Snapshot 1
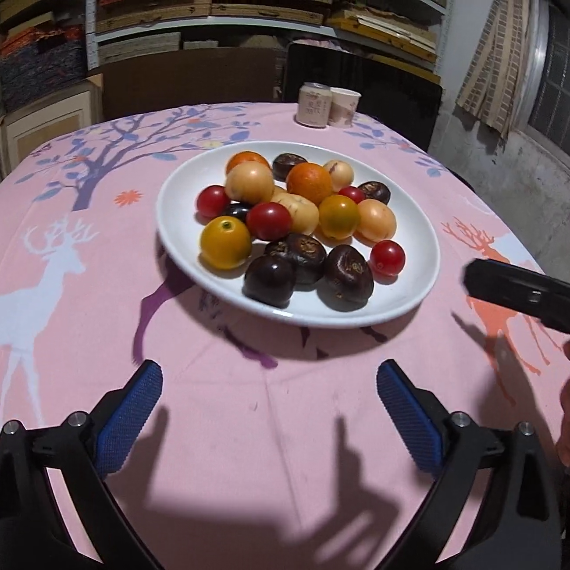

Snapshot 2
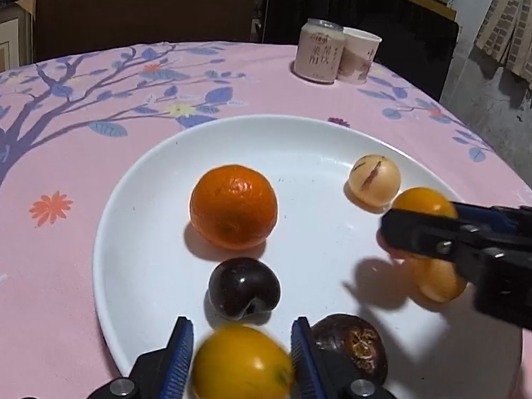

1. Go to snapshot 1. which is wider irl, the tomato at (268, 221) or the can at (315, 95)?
can
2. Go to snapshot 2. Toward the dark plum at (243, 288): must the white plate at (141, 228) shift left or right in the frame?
right
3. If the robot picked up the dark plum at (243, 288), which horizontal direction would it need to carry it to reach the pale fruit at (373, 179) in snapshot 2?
right
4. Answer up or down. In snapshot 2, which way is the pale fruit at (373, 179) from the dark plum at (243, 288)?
up
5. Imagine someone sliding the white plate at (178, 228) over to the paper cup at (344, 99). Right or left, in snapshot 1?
right
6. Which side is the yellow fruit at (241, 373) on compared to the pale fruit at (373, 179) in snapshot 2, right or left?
left
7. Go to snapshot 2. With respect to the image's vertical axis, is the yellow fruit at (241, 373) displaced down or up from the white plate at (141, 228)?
down
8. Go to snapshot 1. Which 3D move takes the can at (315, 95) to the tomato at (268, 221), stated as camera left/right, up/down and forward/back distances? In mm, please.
89 to the left, then 322 down, then 233 back
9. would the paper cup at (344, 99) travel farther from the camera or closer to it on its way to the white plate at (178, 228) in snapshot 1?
closer
